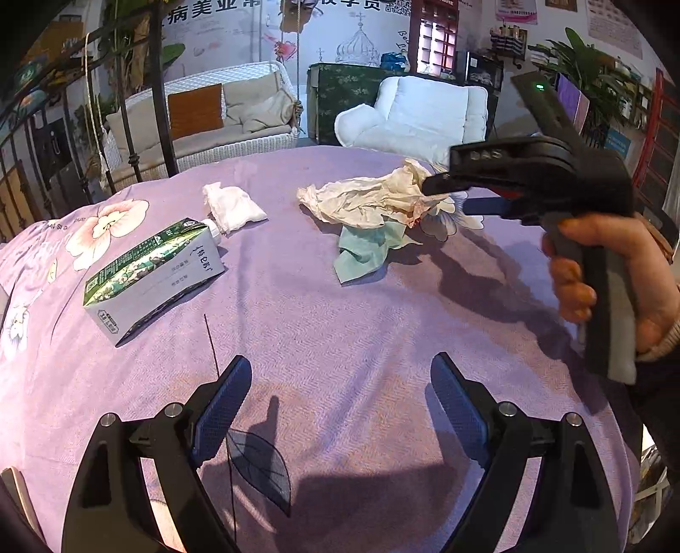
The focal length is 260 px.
Can you see the folded white tissue? Answer: Yes.
Tell me if the crumpled cream paper located at (370, 199) is nearer to the camera than 200 millimeters. Answer: No.
Point to a white cushioned chair. Answer: (425, 114)
Find the distance between the spot at (468, 423) and the camera. Answer: Around 71 millimeters.
The spot at (414, 198) to the pale green sheet located at (366, 250), how far? Answer: Around 77 millimeters.
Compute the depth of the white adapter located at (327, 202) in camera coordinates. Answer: This image doesn't seem to have a white adapter in it.
From this vantage point, how far off is the spot at (361, 477)? Answer: Around 108 millimeters.
